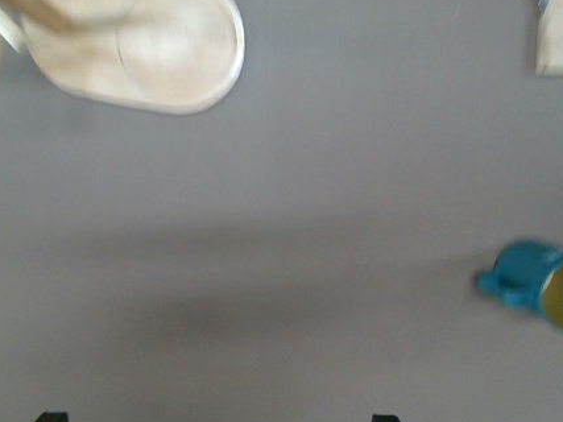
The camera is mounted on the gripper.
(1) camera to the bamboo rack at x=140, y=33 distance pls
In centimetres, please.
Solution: 50.8
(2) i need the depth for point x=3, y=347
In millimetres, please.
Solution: 550
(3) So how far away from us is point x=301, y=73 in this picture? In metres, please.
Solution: 0.542
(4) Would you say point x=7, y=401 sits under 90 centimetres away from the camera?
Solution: Yes.
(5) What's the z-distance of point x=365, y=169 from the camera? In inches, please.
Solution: 22.3
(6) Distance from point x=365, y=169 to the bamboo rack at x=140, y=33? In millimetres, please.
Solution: 274
